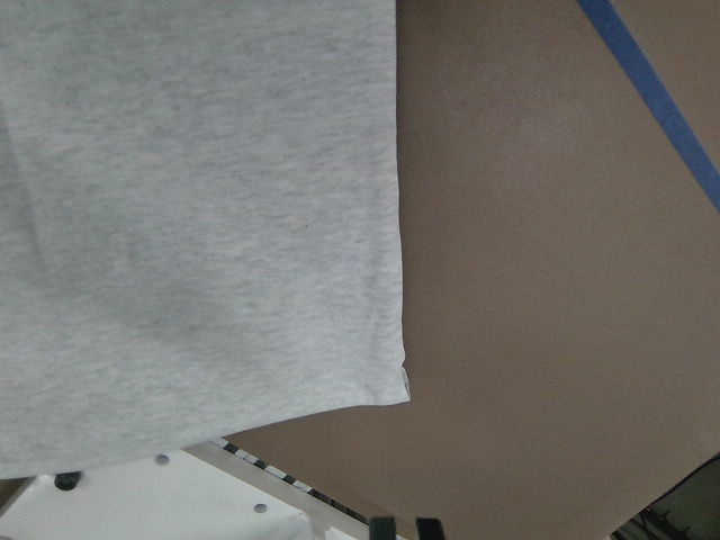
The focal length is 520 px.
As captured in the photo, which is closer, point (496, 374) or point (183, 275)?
point (183, 275)

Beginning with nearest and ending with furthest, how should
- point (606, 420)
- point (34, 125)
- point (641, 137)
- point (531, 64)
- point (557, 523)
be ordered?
point (34, 125), point (531, 64), point (641, 137), point (606, 420), point (557, 523)

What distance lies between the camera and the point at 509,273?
9.79 inches

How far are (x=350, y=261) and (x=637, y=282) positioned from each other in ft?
0.491

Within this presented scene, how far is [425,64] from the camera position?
8.04 inches

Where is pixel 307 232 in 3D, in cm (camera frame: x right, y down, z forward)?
(-2.2, -1.5, 21.6)

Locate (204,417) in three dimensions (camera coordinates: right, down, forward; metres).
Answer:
(-0.071, 0.068, 0.235)

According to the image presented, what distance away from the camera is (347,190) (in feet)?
0.693

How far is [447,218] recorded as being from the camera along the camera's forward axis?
23.2 cm

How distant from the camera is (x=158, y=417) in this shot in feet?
0.760

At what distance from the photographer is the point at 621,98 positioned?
0.222m

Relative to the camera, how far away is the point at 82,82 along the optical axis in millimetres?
182

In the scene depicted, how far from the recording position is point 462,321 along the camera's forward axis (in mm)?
255

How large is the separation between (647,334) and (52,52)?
11.73 inches

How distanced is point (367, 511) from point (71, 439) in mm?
162

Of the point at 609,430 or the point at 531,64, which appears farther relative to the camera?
the point at 609,430

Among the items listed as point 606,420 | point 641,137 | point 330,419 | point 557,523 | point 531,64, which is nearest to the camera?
point 531,64

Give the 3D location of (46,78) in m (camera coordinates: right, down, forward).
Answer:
(-0.109, -0.066, 0.180)

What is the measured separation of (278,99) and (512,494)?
0.857 ft

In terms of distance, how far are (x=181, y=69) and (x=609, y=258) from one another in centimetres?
20.8

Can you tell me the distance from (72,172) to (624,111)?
0.225m

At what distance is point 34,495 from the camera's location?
24.9 centimetres

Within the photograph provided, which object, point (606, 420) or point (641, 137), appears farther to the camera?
point (606, 420)
